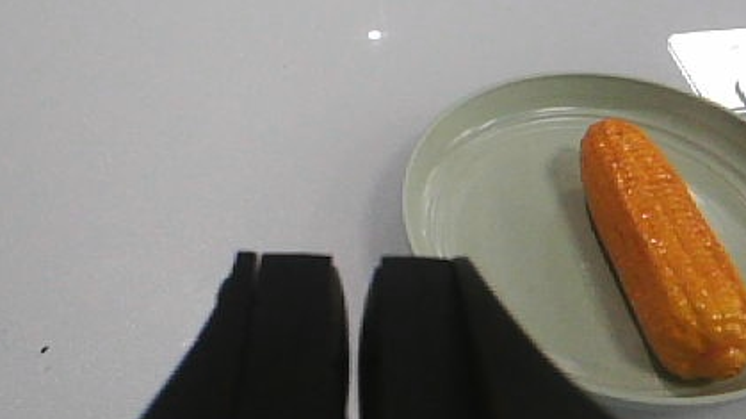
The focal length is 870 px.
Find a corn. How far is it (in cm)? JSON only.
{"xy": [693, 303], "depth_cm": 34.0}
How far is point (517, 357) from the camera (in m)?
0.085
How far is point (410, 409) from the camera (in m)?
0.084
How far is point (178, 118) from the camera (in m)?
0.498
